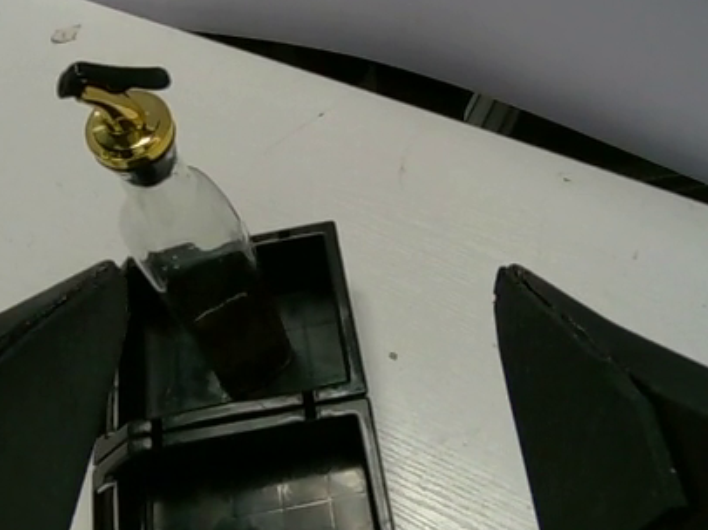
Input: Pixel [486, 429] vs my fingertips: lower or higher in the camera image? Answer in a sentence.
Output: Pixel [486, 429] is lower in the camera image.
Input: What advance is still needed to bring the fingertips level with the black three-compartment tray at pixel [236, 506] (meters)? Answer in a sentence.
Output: In the gripper's forward direction, the gap from the tips to the black three-compartment tray at pixel [236, 506] measures 0.043 m.
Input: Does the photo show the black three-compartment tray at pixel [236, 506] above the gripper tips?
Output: No.
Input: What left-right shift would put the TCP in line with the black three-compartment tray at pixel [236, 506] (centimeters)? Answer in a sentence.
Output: The left/right displacement of the black three-compartment tray at pixel [236, 506] relative to the tool tip is 6.0 cm left.
